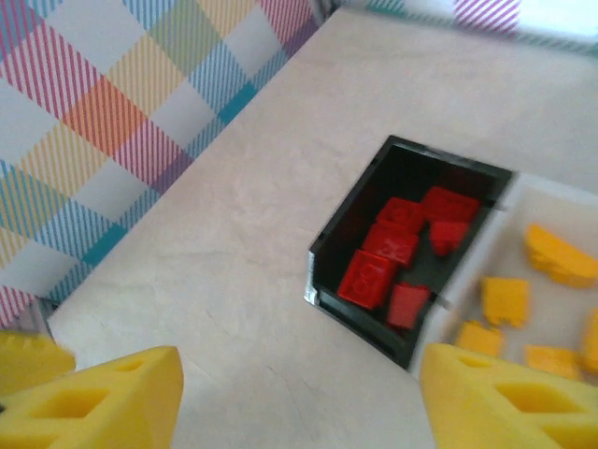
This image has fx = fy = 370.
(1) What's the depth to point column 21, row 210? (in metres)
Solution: 0.533 meters
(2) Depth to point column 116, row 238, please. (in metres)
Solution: 0.659 meters
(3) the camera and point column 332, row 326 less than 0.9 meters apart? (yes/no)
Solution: yes
